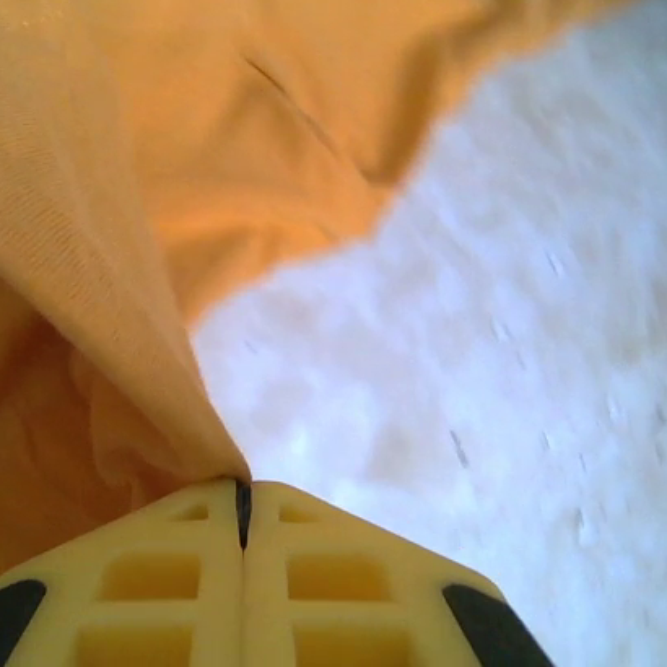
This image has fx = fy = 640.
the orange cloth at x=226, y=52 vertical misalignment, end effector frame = up 1.9 in
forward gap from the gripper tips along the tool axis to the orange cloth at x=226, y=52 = 5.7 in
